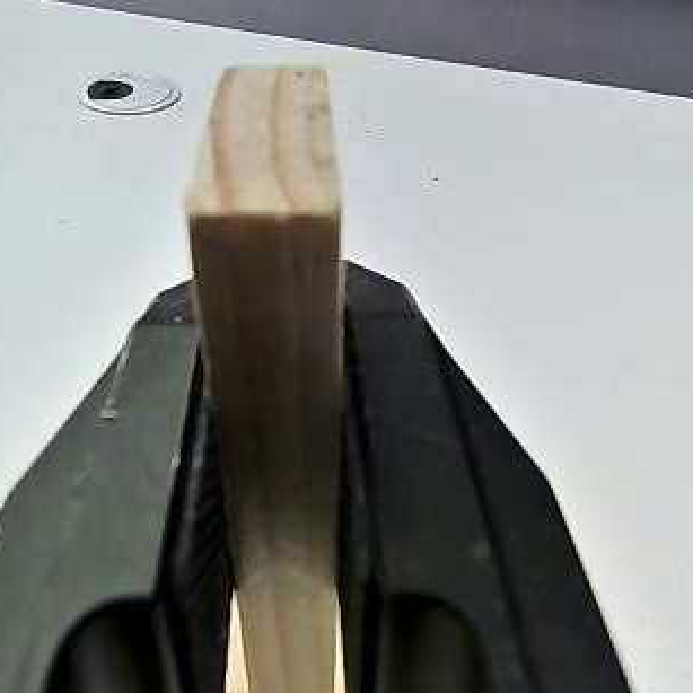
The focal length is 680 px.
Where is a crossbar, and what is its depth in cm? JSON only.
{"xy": [267, 217], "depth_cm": 5.7}
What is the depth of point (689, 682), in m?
0.152
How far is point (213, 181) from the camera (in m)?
0.061
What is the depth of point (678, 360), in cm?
22.8
